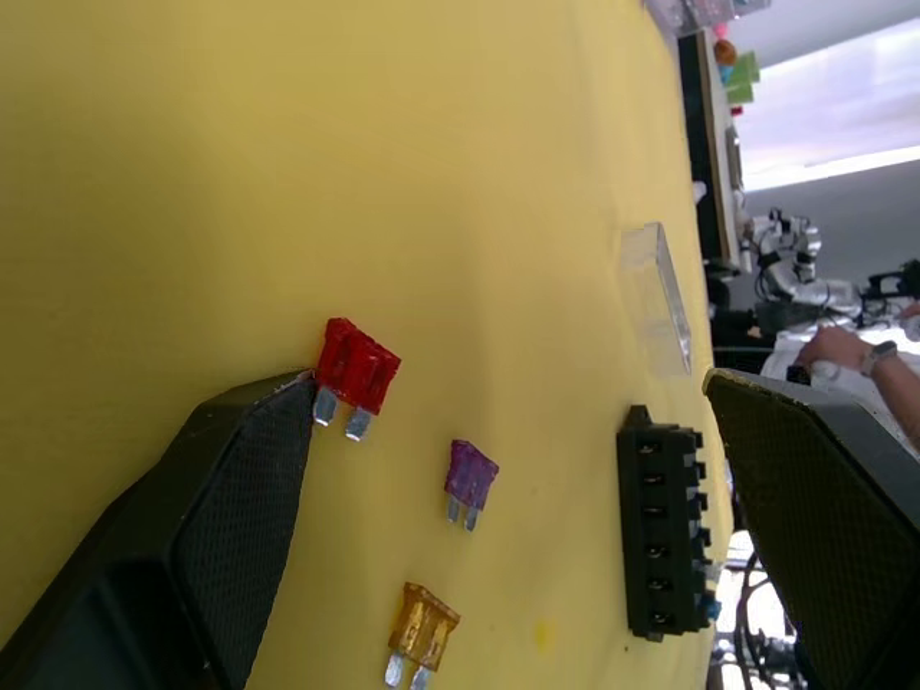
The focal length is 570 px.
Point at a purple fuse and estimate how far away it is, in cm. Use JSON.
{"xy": [469, 475], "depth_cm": 13.5}
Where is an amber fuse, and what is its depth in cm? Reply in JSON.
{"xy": [424, 628], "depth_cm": 11.4}
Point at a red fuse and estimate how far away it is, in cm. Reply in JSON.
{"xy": [355, 368], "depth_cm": 10.3}
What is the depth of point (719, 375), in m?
0.10
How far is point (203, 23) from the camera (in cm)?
8.6
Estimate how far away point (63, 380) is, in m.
0.06
